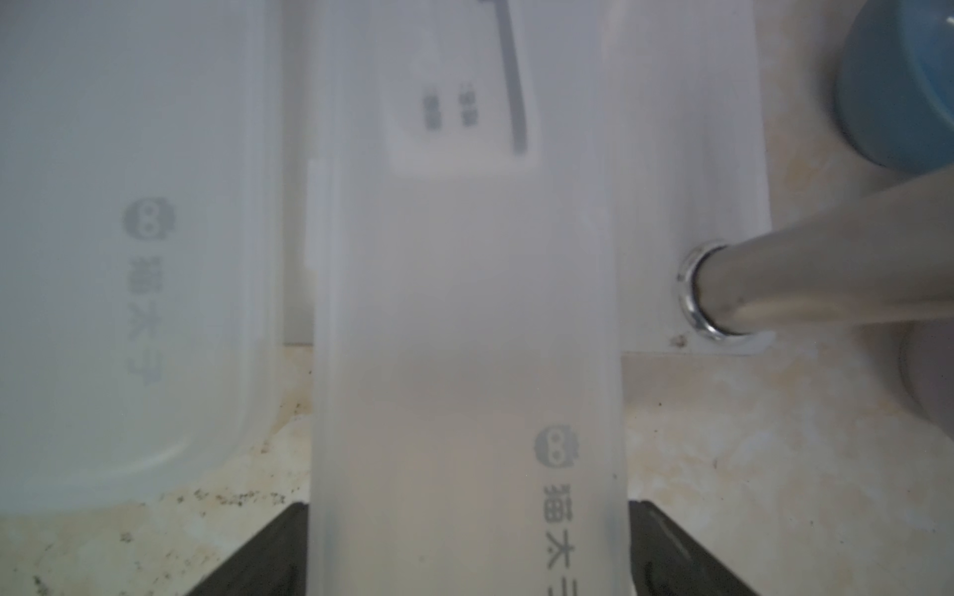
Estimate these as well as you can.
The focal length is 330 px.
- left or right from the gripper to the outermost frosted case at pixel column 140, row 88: left
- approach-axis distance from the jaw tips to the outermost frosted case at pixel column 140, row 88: 45 millimetres
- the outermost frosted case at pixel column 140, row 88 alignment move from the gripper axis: 92 millimetres left, 99 millimetres up
